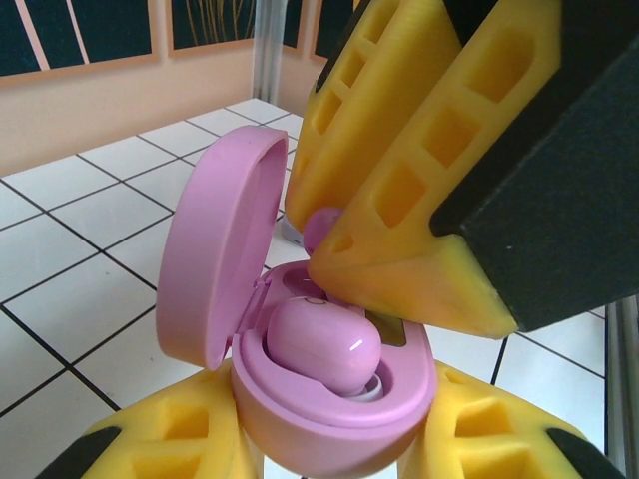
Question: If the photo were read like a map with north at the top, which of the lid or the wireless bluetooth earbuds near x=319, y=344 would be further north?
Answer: the lid

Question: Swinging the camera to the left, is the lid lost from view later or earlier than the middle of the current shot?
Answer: later

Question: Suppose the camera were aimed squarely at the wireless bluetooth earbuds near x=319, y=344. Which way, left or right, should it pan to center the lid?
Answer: left

